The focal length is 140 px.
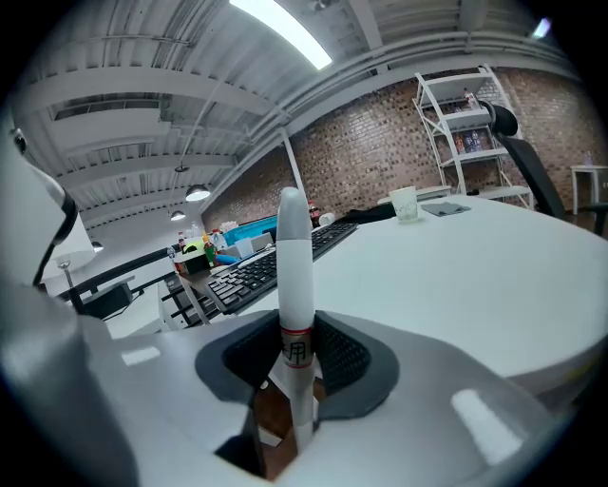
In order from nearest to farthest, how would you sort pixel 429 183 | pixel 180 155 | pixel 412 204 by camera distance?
1. pixel 412 204
2. pixel 429 183
3. pixel 180 155

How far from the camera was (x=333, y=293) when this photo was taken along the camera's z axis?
157 mm

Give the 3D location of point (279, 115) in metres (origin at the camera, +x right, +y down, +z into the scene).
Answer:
(-0.361, -2.049, 1.894)

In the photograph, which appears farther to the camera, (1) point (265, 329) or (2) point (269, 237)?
(2) point (269, 237)

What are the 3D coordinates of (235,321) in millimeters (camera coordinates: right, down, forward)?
(-41, 50, 77)

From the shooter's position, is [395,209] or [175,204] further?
[175,204]

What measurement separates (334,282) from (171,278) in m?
1.548

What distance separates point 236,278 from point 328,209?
229.4 centimetres

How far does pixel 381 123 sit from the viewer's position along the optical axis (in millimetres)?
1548

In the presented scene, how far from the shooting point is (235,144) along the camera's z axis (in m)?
2.776

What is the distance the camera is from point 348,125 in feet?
5.885

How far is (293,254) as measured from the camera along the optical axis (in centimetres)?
8.3

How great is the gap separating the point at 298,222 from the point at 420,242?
226mm

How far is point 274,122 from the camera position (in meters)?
2.022

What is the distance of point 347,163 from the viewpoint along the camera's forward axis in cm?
199.8

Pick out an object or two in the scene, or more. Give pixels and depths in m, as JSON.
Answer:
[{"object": "broom handle", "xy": [294, 257], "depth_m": 0.083}]

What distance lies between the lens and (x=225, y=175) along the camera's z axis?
11.662ft

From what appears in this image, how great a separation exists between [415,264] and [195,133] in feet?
10.570
